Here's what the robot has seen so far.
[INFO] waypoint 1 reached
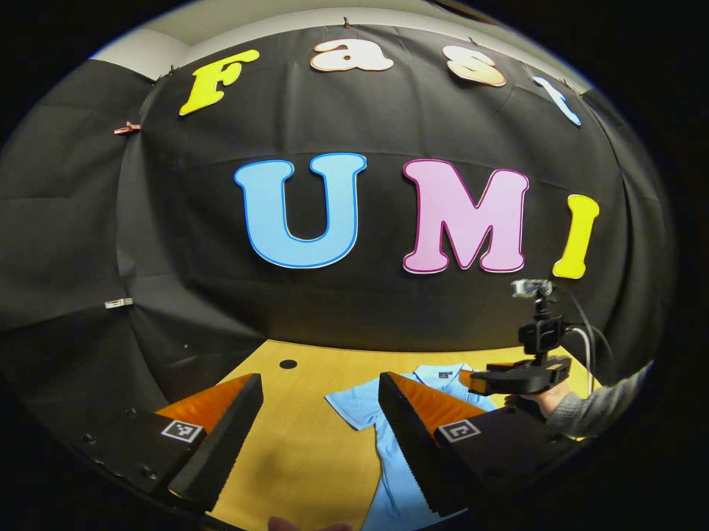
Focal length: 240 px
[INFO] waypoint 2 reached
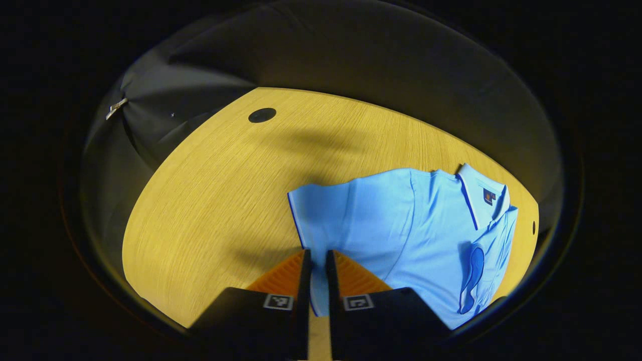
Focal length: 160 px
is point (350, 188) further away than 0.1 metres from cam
yes
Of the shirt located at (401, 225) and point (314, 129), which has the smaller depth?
the shirt located at (401, 225)
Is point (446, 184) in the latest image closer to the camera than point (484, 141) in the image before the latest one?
yes
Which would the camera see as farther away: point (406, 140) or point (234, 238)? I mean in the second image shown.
point (406, 140)
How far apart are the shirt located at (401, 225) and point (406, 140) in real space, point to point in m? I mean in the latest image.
0.149 metres
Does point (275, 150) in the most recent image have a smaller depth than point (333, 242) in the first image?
yes
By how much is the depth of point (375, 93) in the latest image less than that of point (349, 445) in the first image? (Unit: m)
0.096 metres
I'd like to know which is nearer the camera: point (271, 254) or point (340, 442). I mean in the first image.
point (340, 442)
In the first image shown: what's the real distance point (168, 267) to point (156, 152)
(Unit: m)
0.455 metres
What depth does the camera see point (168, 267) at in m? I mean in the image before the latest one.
0.582 metres
